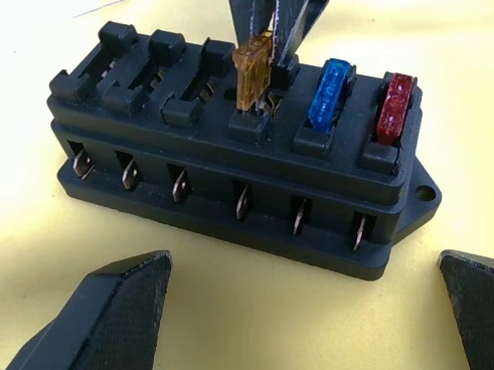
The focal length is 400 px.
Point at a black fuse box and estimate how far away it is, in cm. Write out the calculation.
Pixel: (160, 147)
Edges: (51, 85), (440, 194)
Apparent size = √((440 - 51)² + (194 - 85)²) = 404 px
Real size ≈ 10.4 cm
Depth = focal length × real size / apparent size = 400 × 10.4 / 404 = 10.3 cm
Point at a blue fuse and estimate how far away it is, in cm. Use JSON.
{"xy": [336, 71], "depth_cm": 9.2}
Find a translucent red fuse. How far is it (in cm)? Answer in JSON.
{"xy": [401, 84], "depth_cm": 9.1}
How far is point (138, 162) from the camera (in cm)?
10.5
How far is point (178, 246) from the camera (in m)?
0.11
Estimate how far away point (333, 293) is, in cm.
10.3
